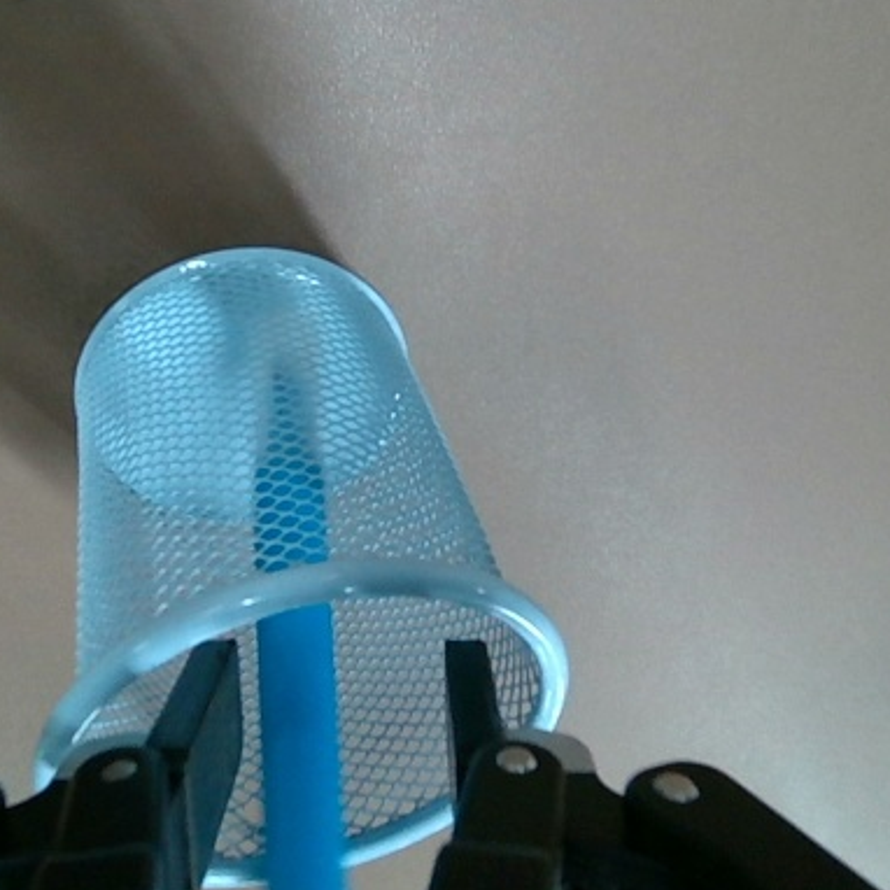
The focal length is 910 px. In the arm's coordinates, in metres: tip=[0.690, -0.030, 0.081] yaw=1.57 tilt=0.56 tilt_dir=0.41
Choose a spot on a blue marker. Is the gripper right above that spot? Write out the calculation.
Blue marker: at (290, 732)
Where the gripper would land: (276, 422)
Error right in the picture ≈ -0.010 m
Error up in the picture ≈ 0.011 m (measured parallel to the ground, though from here the point appears below the landing spot)
Picture right, in the arm's axes = (cos(yaw), sin(yaw)) = (cos(1.57), sin(1.57)) = (0.001, 1.000)
Picture up, in the arm's axes = (-sin(yaw), cos(yaw)) = (-1.000, 0.001)
Move = error right · picture right + error up · picture up = -0.010 · (0.001, 1.000) + 0.011 · (-1.000, 0.001) = (-0.011, -0.010) m
Goal = tip + move = (0.690, -0.030) + (-0.011, -0.010) = (0.679, -0.040) m
Distance to move = √((-0.011)² + (-0.010)²) = 0.015 m
Lined up (within 0.02 m)? 0.015 < 0.02, so yes
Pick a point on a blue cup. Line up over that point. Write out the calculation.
Blue cup: at (259, 499)
Where the gripper would land: (276, 422)
Error right in the picture ≈ -0.009 m
Error up in the picture ≈ 0.049 m (measured parallel to the ground, though from here the point appears below the landing spot)
Picture right, in the arm's axes = (cos(yaw), sin(yaw)) = (cos(1.57), sin(1.57)) = (0.001, 1.000)
Picture up, in the arm's axes = (-sin(yaw), cos(yaw)) = (-1.000, 0.001)
Move = error right · picture right + error up · picture up = -0.009 · (0.001, 1.000) + 0.049 · (-1.000, 0.001) = (-0.049, -0.009) m
Goal = tip + move = (0.690, -0.030) + (-0.049, -0.009) = (0.641, -0.039) m
Distance to move = √((-0.049)² + (-0.009)²) = 0.050 m
Lined up before the move (within 0.02 m)? 0.050 ≥ 0.02, so no
